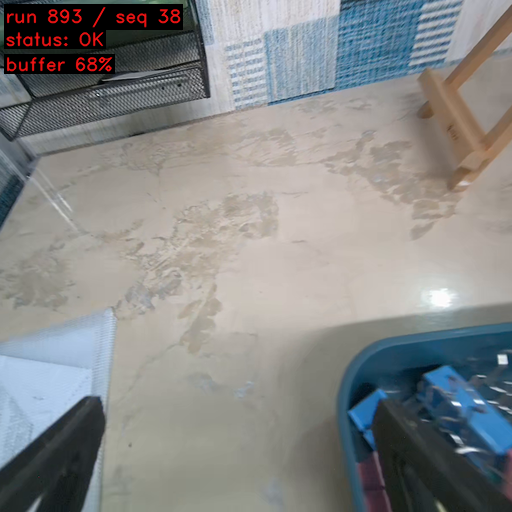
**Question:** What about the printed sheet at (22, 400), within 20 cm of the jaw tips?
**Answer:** Nope

